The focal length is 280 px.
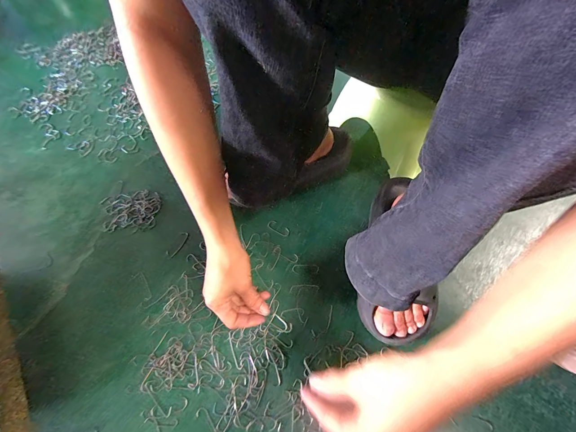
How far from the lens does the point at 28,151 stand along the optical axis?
1.963 feet

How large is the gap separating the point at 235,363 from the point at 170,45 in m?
0.388

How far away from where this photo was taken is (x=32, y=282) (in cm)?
45.3

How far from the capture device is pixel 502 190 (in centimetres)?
13.8

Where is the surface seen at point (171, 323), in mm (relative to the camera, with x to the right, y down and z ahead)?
(-176, 162, 424)

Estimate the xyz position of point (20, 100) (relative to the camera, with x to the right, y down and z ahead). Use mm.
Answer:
(-638, -275, 672)

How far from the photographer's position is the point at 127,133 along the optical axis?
0.605 meters

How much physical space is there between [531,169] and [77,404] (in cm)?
54.5

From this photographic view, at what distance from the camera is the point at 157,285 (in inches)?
17.78

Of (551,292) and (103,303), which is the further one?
(103,303)

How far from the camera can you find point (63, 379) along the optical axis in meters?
0.394

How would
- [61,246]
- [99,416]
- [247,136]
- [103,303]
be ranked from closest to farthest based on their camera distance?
1. [247,136]
2. [99,416]
3. [103,303]
4. [61,246]

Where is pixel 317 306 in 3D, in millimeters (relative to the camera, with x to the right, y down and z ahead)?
(46, 139, 430)

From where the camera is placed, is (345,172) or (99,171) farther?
(99,171)

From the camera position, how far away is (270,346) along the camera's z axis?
404mm

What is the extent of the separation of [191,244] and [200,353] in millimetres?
172

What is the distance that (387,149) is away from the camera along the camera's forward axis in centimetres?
47.0

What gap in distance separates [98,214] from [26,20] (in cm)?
95.2

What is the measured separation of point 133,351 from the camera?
0.407m

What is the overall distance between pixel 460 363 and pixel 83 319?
1.631ft

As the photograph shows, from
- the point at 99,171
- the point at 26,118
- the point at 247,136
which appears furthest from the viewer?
the point at 26,118

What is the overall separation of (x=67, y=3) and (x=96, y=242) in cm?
113.4

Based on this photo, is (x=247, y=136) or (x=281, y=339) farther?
(x=281, y=339)
